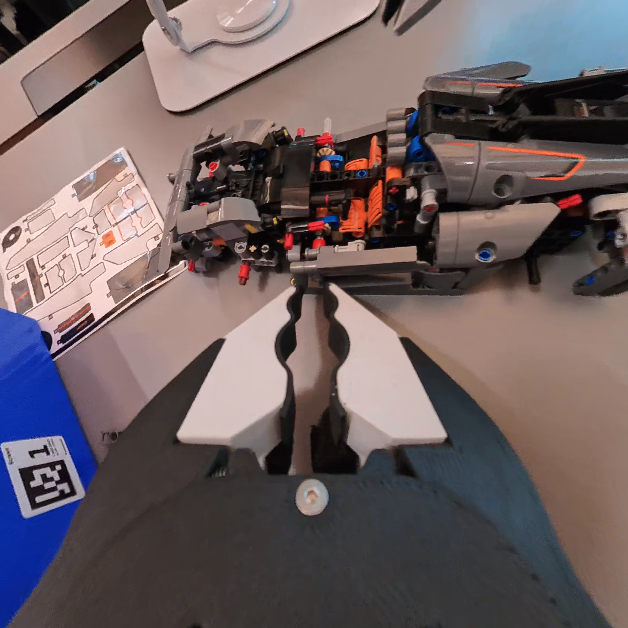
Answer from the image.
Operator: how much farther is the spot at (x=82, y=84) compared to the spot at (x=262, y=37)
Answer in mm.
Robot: 45 mm more distance.
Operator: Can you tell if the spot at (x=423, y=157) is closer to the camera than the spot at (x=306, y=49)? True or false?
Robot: True
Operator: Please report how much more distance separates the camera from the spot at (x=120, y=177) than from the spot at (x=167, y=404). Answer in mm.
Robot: The spot at (x=120, y=177) sits 168 mm further back.
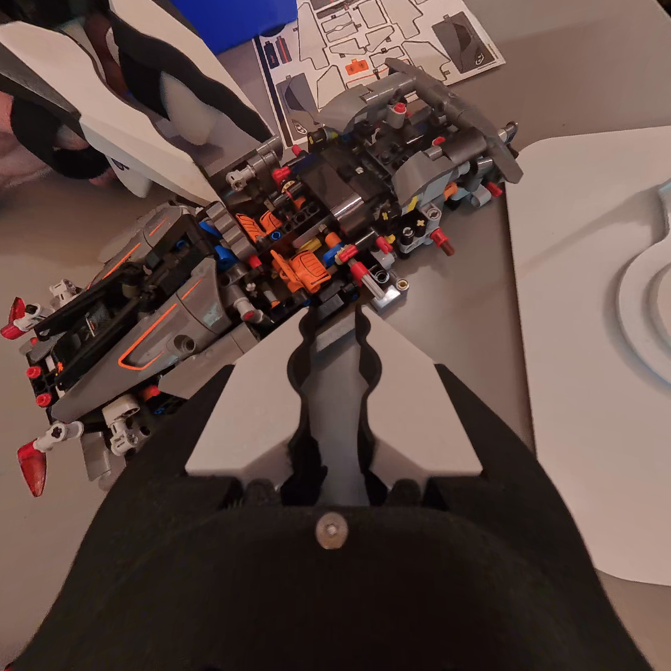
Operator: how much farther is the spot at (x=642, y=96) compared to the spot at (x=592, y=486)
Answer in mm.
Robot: 45 mm more distance.
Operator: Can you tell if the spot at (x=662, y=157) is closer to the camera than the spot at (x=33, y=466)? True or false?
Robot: False
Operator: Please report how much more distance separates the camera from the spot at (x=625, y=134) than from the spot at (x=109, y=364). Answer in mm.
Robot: The spot at (x=625, y=134) sits 38 mm further back.
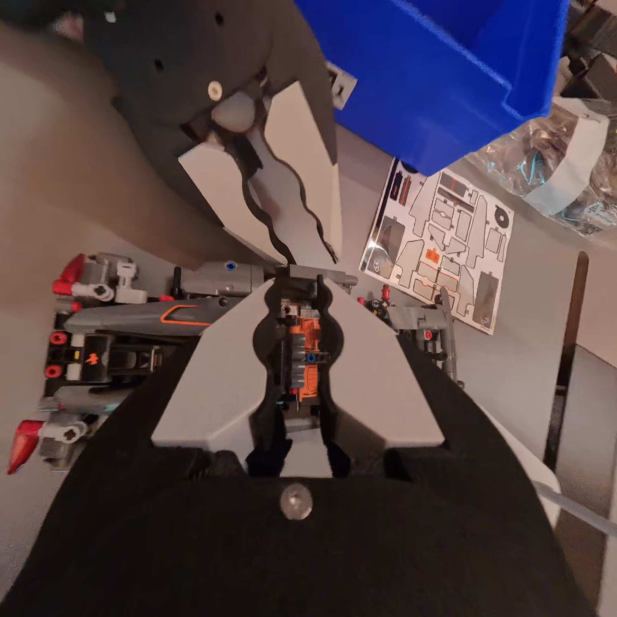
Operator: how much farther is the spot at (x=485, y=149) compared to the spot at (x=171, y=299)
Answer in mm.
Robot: 133 mm more distance.
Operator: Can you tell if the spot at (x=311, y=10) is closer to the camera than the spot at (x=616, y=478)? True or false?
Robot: True
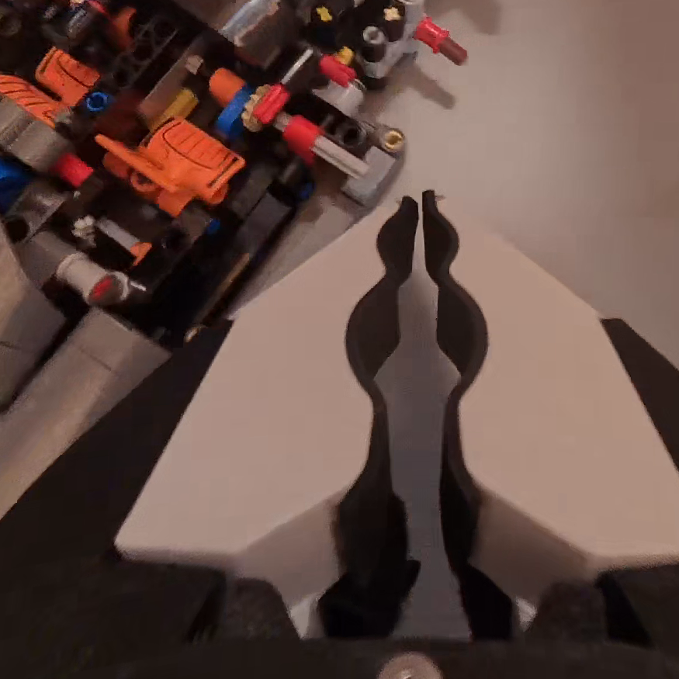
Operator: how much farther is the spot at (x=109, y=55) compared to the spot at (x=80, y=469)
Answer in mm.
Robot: 80 mm more distance.
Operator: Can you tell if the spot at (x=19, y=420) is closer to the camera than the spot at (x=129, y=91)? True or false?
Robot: True
